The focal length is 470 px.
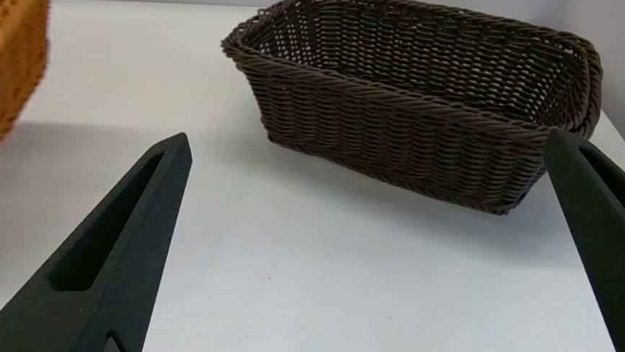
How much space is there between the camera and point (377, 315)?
1.077ft

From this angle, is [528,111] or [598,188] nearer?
[598,188]

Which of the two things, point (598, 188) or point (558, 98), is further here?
point (558, 98)

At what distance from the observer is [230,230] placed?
37.9 cm

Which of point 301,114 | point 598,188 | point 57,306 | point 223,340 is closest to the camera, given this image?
point 57,306

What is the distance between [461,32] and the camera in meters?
0.49

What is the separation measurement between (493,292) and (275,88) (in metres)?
0.24

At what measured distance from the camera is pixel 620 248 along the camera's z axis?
0.09 metres

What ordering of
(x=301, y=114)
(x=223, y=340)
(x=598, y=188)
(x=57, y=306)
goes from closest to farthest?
1. (x=57, y=306)
2. (x=598, y=188)
3. (x=223, y=340)
4. (x=301, y=114)

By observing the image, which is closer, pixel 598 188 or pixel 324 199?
pixel 598 188

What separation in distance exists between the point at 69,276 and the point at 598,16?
0.72 metres

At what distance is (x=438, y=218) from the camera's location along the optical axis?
0.40 meters

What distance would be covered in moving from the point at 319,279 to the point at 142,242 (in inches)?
10.55

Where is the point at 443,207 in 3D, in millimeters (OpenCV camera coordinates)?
(115, 27, 413)

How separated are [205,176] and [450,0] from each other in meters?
0.51

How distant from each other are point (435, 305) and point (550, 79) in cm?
28.2

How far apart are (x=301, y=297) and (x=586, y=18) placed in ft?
1.92

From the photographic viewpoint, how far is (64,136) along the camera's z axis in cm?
46.2

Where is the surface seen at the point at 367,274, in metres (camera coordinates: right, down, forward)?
(0.041, 0.074, 0.355)

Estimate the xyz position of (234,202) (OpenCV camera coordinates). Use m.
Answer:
(-0.069, 0.023, 0.404)

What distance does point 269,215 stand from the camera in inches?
15.54

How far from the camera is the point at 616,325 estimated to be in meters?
0.09

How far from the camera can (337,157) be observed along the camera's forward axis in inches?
17.25
